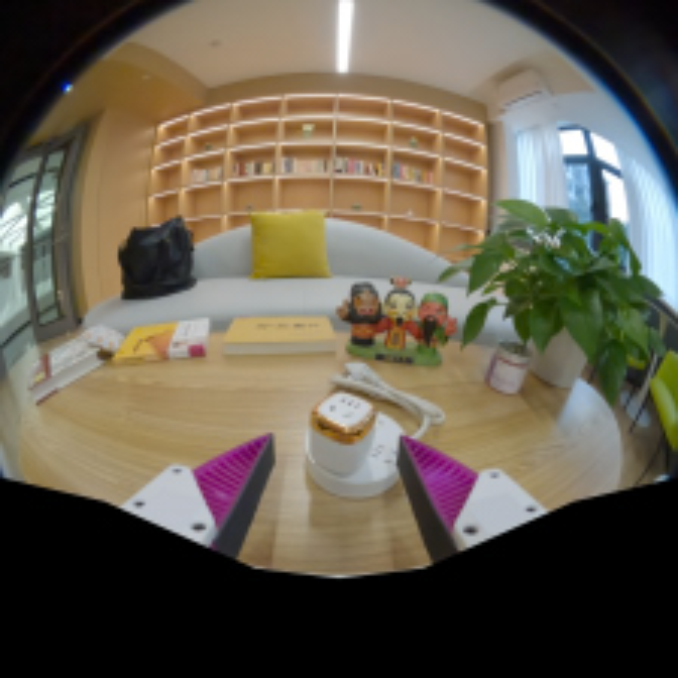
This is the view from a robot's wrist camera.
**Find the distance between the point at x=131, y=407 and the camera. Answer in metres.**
0.278 metres.

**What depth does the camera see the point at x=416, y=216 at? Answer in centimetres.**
259.3 centimetres.

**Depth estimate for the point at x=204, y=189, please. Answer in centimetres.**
235.0 centimetres.

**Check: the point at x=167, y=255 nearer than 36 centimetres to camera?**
No.

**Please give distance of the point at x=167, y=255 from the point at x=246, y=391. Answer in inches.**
35.6 inches.

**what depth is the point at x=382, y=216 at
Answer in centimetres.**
249.9 centimetres.

